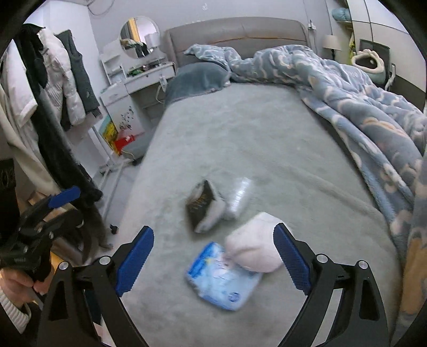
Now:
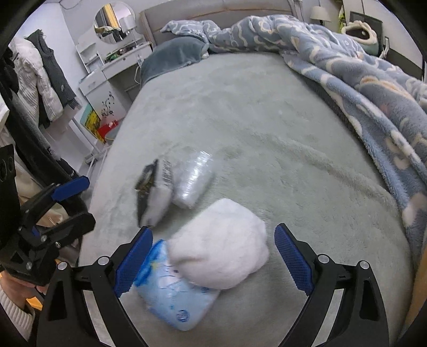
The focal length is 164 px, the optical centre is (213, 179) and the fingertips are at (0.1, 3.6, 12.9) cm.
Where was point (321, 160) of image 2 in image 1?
[329, 188]
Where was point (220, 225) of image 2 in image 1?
[267, 227]
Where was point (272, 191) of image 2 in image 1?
[294, 209]
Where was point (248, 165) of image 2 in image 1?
[275, 190]
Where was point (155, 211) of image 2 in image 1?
[210, 219]
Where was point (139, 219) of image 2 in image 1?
[193, 226]
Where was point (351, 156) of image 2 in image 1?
[352, 185]
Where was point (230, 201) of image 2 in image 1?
[268, 214]
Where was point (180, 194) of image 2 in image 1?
[230, 208]
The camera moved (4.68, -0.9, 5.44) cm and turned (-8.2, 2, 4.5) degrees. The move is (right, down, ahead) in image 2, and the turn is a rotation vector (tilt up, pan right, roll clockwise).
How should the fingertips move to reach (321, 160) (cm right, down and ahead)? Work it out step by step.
Match in image 1: (329, 188)
Lens distortion: too large to triangulate
Depth ≈ 15.7 cm
Right of the camera ≈ 12.4 cm
Down from the camera ≈ -2.2 cm
From the fingertips = (right, down, depth) − fingertips = (12.4, -2.2, 15.7) − (0.1, 3.6, 12.9) = (12.3, -5.8, 2.8) cm
Would closing now pinch that exact spot? no
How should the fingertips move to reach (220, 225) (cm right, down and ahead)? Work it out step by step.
Match in image 1: (267, 227)
Lens distortion: too large to triangulate
Depth ≈ 10.4 cm
Right of the camera = (x − centre x) × depth / focal length = (220 − 213) × 10.4 / 164 = 0.4 cm
Down from the camera = (y − centre y) × depth / focal length = (225 − 179) × 10.4 / 164 = 2.9 cm
From the fingertips = (right, down, depth) − fingertips = (0.4, 2.9, 10.4) − (0.1, 3.6, 12.9) = (0.3, -0.7, -2.5) cm
Would closing now pinch that exact spot? maybe
